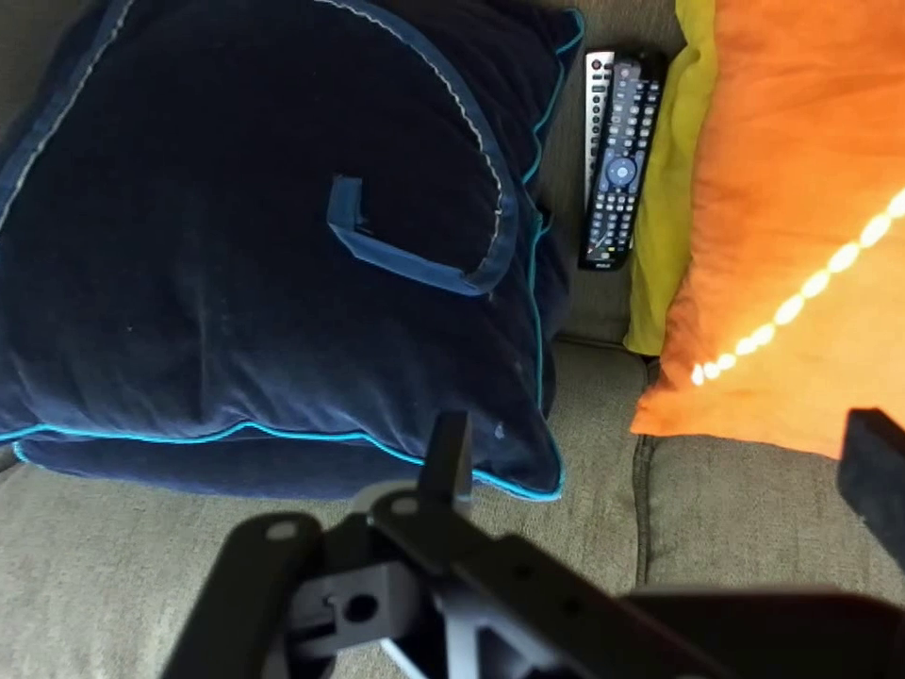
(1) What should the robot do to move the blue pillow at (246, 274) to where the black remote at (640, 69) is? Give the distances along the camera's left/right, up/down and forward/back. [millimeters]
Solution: right: 252 mm, then up: 196 mm, then forward: 205 mm
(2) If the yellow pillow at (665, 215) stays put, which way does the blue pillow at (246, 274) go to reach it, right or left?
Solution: right
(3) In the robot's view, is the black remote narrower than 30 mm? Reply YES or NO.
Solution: NO
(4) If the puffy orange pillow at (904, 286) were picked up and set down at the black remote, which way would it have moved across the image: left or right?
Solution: left
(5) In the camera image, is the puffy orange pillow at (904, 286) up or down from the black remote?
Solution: down
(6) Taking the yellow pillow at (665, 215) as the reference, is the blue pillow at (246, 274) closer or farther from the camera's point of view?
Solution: closer
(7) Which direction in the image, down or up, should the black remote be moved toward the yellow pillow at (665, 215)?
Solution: down
